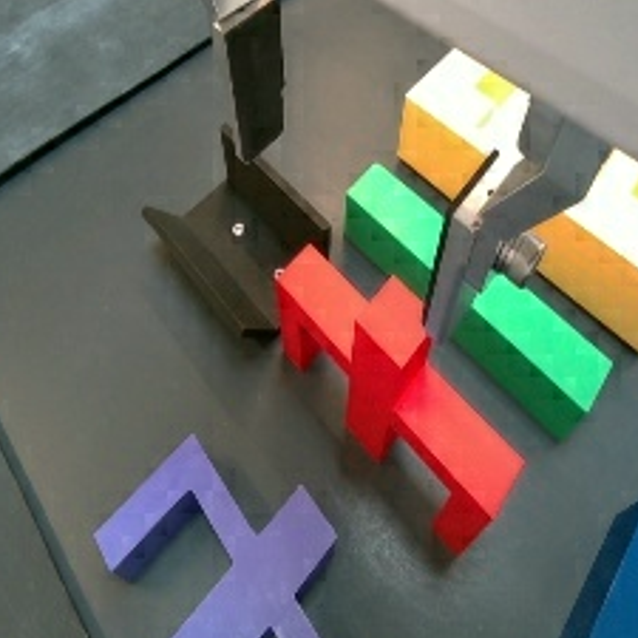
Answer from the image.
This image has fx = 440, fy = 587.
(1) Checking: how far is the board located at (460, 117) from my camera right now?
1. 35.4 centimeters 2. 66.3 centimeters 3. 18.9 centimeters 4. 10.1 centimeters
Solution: 1. 35.4 centimeters
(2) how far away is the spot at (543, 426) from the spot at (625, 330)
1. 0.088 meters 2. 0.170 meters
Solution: 1. 0.088 meters
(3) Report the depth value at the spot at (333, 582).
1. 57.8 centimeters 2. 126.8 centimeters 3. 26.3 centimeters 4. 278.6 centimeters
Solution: 3. 26.3 centimeters
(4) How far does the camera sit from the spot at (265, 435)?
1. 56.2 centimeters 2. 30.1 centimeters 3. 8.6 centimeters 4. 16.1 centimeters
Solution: 2. 30.1 centimeters
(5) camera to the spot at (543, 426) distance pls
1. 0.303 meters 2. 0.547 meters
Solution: 1. 0.303 meters
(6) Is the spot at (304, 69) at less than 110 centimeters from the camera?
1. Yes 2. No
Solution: 1. Yes
